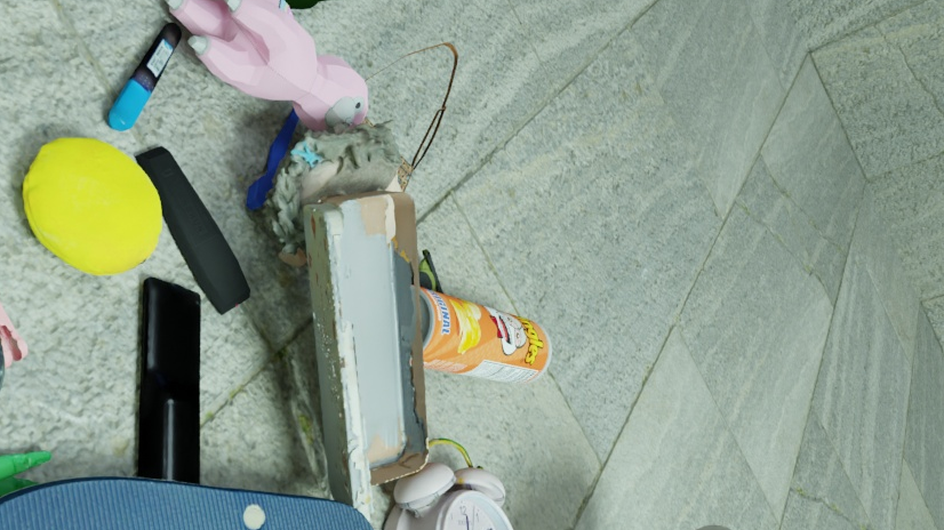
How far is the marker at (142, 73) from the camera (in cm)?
74.6
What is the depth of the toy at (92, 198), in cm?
66.0
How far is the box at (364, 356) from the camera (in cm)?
73.2
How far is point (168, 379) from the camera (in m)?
0.67
